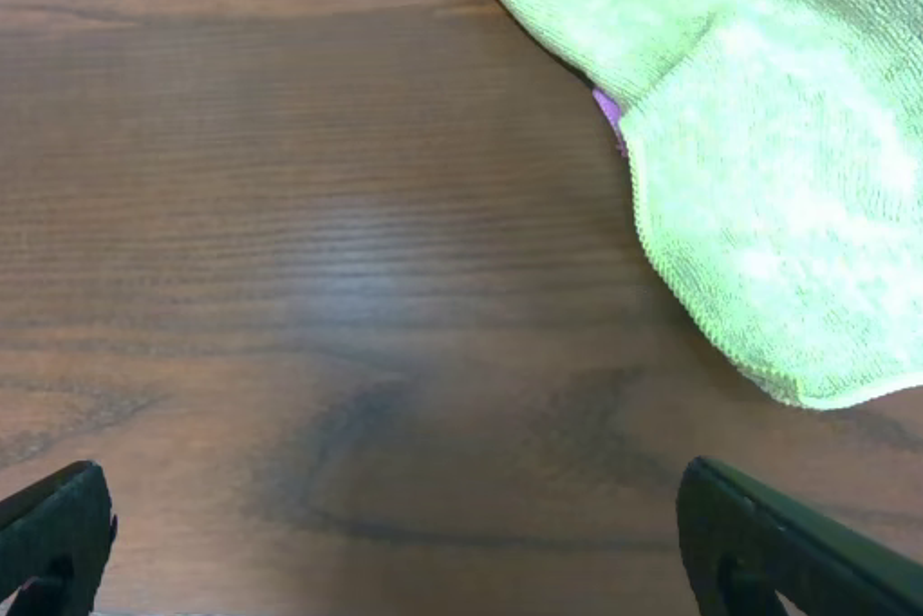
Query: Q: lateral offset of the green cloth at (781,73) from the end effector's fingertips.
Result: 14.3cm right, roughly.
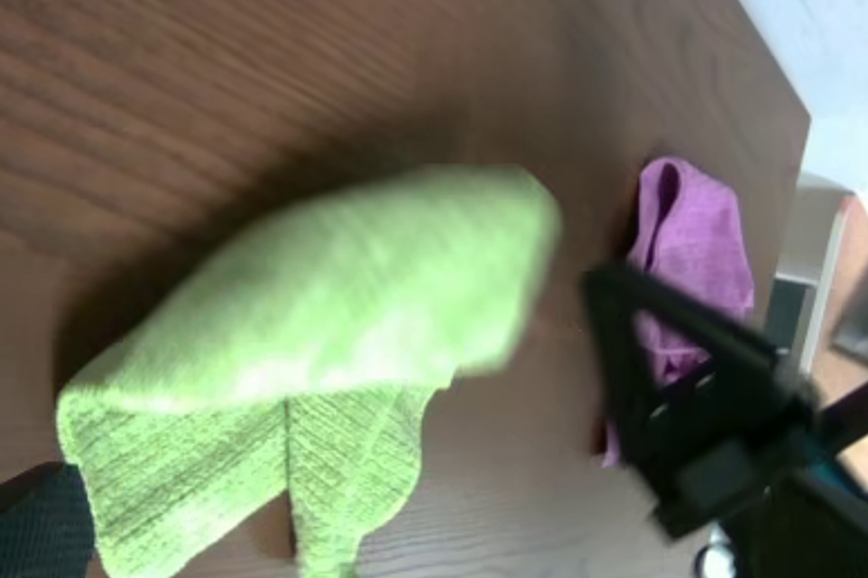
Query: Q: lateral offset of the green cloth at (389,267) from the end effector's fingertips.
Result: 1.1cm left, roughly.
